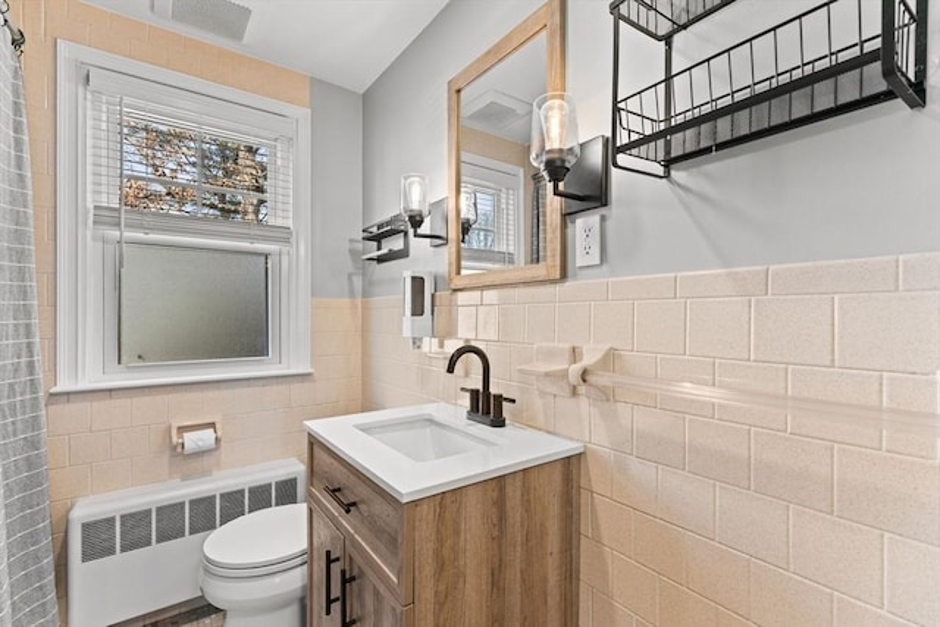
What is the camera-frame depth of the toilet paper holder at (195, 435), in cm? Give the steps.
Opposite edges: (170, 439), (221, 434)
True span parallel to the image plane: about 22.5 cm
Apparent span = sqrt((221 - 170)^2 + (439 - 434)^2) = 51 px
Focal length: about 450 px
Distance from the camera = focal length * true span / apparent span = 450 * 22.5 / 51 = 198.5 cm
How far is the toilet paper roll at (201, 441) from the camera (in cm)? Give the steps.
Opposite edges: (181, 444), (217, 438)
True span parallel to the image plane: about 15.7 cm
Apparent span = sqrt((217 - 181)^2 + (444 - 438)^2) = 36 px
Distance from the camera = focal length * true span / apparent span = 450 * 15.7 / 36 = 196.2 cm
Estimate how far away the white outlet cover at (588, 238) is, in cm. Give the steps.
Opposite edges: (588, 215), (588, 267)
True span parallel to the image plane: about 13.7 cm
Apparent span = 267 - 215 = 52 px
Distance from the camera = focal length * true span / apparent span = 450 * 13.7 / 52 = 118.6 cm
